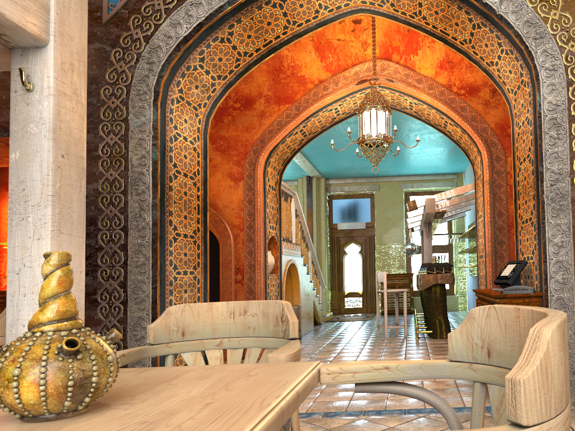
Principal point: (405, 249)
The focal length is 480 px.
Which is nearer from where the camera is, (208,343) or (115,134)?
(208,343)

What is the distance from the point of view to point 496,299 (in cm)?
447

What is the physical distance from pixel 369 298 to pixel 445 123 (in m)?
8.37

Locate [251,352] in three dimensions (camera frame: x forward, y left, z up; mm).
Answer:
(2156, 673, -462)

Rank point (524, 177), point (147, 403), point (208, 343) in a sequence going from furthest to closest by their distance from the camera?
point (524, 177) > point (208, 343) > point (147, 403)

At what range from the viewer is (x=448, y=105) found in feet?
25.3

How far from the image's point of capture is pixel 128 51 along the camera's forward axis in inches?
179

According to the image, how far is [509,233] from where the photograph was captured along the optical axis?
7618 mm

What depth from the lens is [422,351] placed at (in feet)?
25.4

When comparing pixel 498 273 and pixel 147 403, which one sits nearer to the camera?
pixel 147 403

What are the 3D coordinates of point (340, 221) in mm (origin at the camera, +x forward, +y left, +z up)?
(15668, 2055, 911)

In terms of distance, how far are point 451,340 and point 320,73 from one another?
284 inches

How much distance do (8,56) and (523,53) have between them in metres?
3.90

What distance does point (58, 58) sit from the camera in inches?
95.1

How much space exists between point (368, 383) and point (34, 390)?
79 centimetres

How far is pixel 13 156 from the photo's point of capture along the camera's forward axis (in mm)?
2356

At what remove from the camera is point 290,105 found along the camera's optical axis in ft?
25.5

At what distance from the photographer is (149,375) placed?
4.52 ft

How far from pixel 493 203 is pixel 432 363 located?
646 centimetres

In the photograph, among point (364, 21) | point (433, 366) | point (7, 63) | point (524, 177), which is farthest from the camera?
point (364, 21)

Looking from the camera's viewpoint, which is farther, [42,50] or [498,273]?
[498,273]

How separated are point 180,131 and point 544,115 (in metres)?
3.66

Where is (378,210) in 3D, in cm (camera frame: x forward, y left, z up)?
(1550, 82, 127)
